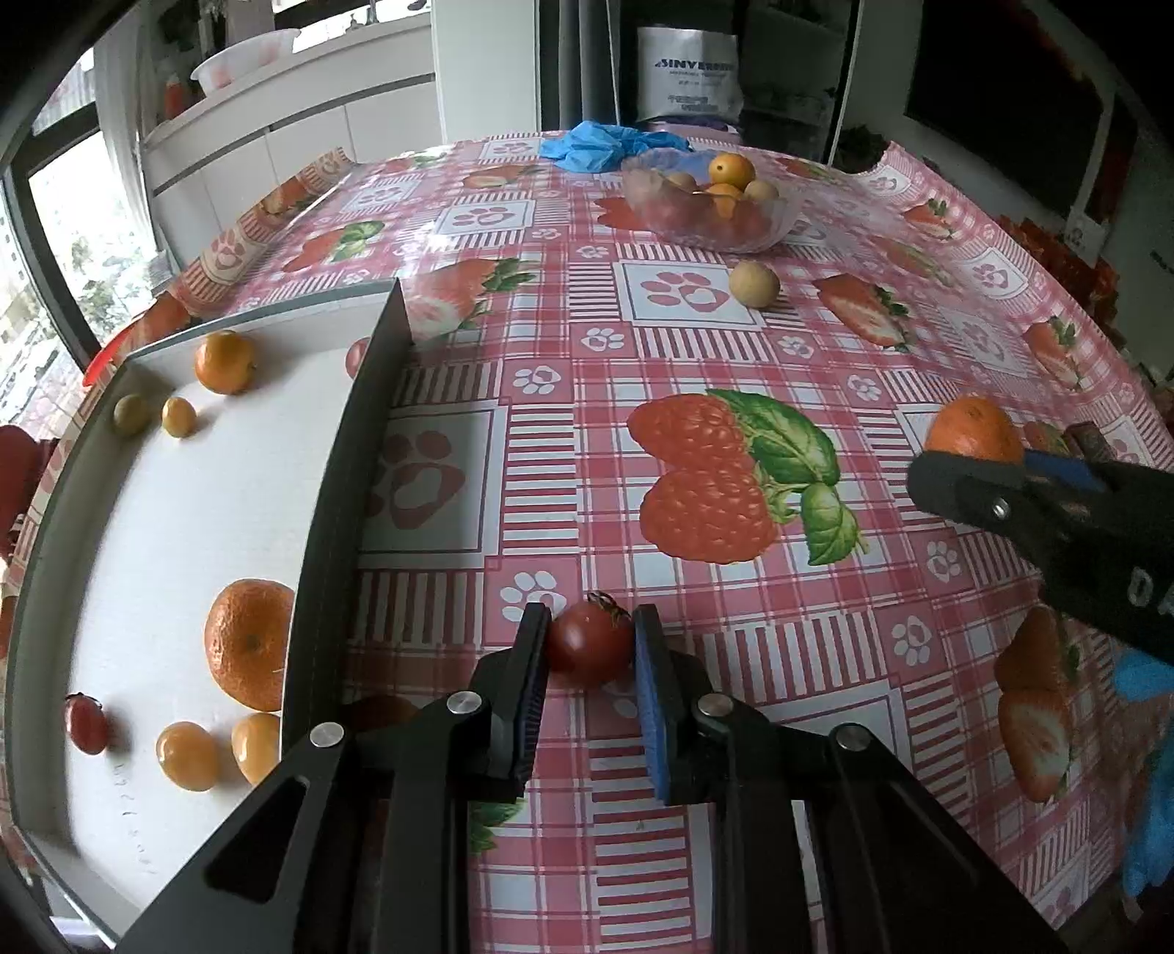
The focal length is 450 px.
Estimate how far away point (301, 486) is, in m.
0.150
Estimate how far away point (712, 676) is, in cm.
12.1
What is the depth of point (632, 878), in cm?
8.9
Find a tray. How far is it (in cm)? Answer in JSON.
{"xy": [345, 470], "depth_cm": 12.9}
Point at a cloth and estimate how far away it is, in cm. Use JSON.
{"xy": [734, 353], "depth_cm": 19.8}
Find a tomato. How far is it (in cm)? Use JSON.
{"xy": [589, 643], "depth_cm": 10.5}
